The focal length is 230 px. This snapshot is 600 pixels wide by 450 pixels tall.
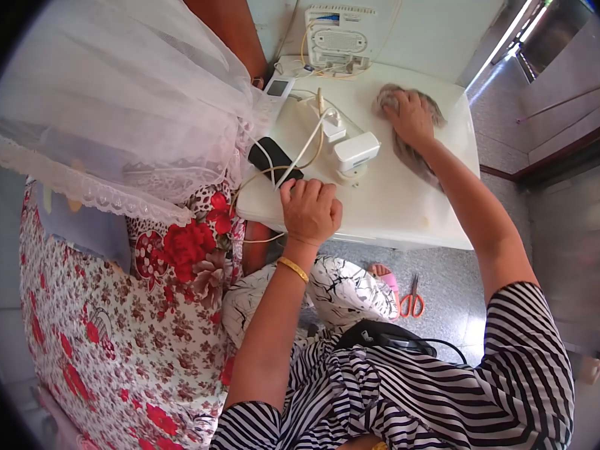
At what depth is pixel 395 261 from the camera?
0.81 meters

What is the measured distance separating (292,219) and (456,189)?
25.3 cm

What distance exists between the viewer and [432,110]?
0.38 meters

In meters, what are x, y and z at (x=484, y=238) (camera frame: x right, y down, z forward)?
(0.241, 0.017, 0.230)

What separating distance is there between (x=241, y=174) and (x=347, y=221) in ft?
0.65

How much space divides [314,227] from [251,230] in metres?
0.29

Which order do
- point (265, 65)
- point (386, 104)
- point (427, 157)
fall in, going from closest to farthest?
point (427, 157), point (386, 104), point (265, 65)

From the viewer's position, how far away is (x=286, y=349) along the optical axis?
276 mm

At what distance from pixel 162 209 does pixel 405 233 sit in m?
0.37

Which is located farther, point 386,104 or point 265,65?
point 265,65

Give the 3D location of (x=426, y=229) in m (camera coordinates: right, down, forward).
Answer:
(0.213, 0.007, 0.347)

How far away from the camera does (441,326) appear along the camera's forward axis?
0.75m

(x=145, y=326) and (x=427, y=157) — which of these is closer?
(x=427, y=157)

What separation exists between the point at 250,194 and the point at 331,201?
0.470 feet

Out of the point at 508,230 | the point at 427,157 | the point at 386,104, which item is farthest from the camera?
the point at 386,104

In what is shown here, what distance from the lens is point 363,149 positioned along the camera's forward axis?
316mm

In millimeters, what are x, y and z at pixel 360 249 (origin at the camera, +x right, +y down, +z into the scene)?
(226, 91, 834)

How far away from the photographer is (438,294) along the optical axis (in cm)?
77.3

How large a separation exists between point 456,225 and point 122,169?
686mm

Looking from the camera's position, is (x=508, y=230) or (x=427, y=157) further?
(x=427, y=157)

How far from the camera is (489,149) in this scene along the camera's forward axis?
0.82 m

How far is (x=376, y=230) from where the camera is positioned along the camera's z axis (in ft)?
1.17

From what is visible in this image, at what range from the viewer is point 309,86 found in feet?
1.33
